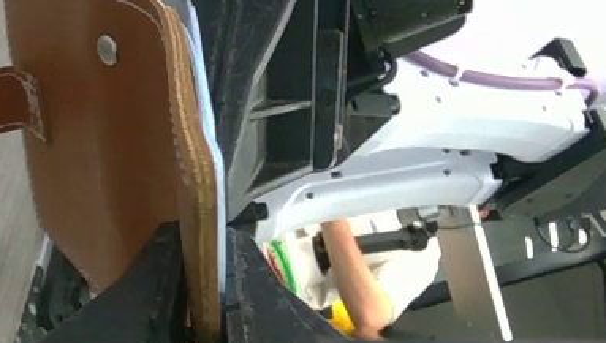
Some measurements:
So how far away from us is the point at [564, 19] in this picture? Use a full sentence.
The image puts the point at [564, 19] at a depth of 83.2 cm.
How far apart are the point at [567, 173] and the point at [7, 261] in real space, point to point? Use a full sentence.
The point at [7, 261] lies at a distance from the point at [567, 173] of about 39.1 cm.
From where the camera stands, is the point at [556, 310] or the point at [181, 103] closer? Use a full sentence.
Comparing the point at [556, 310] and the point at [181, 103], the smaller distance from the camera belongs to the point at [181, 103].
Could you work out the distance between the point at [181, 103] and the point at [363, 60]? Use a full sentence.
A string stretched from the point at [181, 103] to the point at [363, 60] would measure 24.3 cm.
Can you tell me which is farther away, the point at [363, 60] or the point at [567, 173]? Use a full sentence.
Checking the point at [363, 60] against the point at [567, 173], the farther from the camera turns out to be the point at [567, 173].
